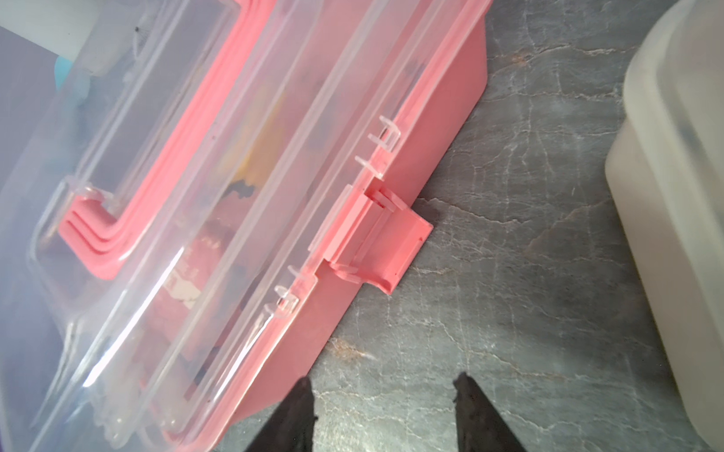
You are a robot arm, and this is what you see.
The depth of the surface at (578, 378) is 13.9 cm.
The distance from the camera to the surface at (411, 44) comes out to 11.3 cm.
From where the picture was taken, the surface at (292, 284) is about 10.7 cm away.
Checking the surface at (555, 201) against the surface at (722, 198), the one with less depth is the surface at (722, 198).
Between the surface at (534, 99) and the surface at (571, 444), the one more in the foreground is the surface at (571, 444).
